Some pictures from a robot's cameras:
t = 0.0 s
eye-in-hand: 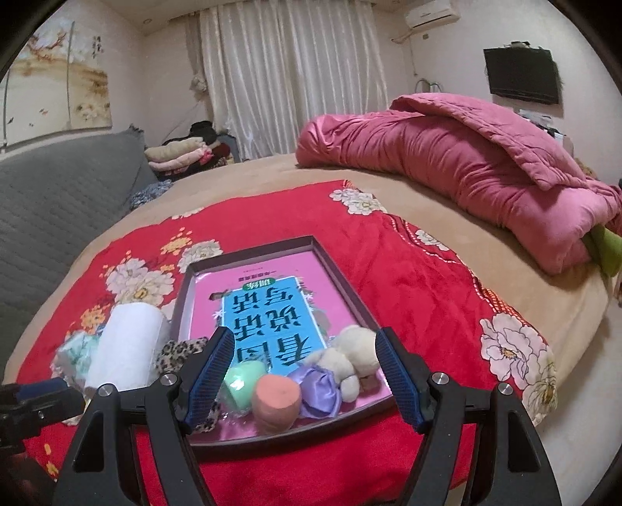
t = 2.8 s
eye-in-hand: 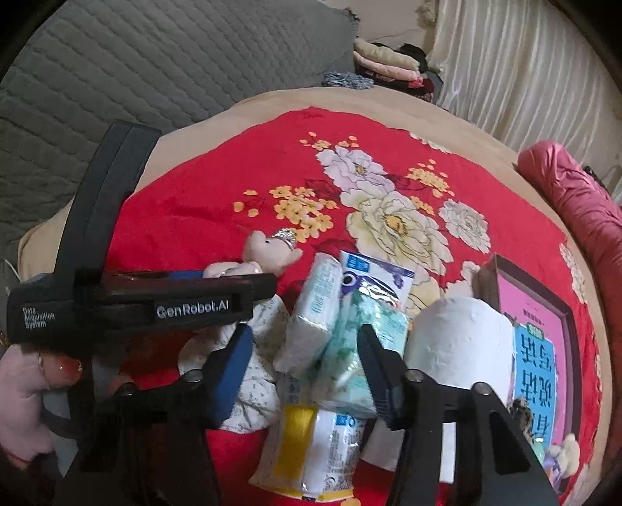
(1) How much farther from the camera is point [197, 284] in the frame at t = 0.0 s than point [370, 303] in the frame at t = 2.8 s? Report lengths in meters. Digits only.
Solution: 0.21
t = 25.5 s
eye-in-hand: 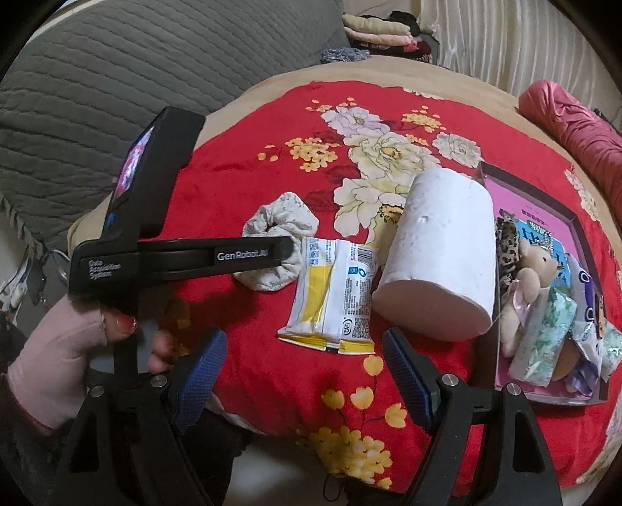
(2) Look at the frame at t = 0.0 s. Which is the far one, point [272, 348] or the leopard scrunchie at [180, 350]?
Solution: point [272, 348]
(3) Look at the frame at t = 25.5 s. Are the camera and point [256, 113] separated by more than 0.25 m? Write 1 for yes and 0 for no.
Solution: 1
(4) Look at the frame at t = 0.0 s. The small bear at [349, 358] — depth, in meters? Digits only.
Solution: 0.19
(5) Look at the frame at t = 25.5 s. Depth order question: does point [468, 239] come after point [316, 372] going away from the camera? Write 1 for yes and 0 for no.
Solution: 0
